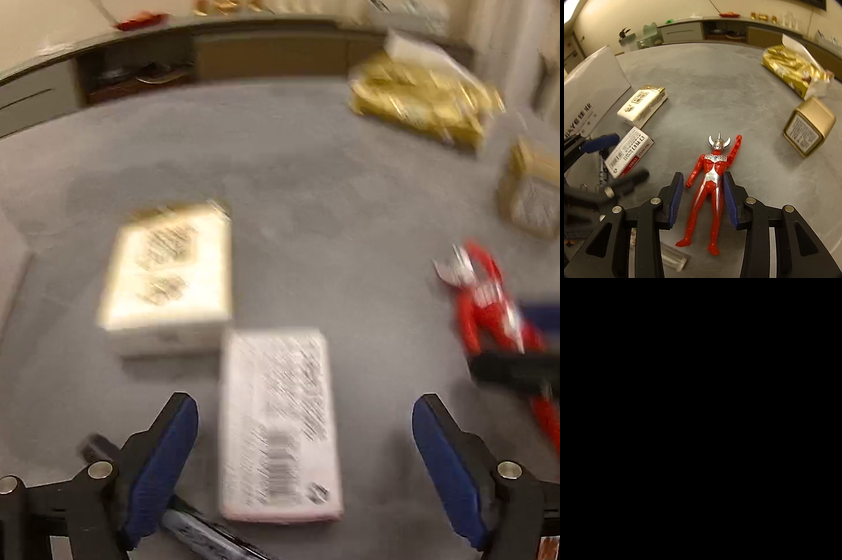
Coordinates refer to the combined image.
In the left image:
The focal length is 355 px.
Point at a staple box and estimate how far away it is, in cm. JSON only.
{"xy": [280, 426], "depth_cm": 11.1}
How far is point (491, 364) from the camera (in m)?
0.124
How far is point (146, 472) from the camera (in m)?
0.071
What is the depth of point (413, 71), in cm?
27.5
